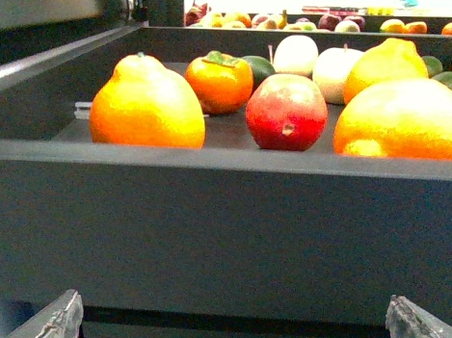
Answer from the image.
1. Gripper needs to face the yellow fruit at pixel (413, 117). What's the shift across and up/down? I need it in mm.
128 mm right / 7 mm up.
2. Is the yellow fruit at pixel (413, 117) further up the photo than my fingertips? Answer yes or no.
Yes.
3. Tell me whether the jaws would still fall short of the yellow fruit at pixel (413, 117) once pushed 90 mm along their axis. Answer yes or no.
Yes.
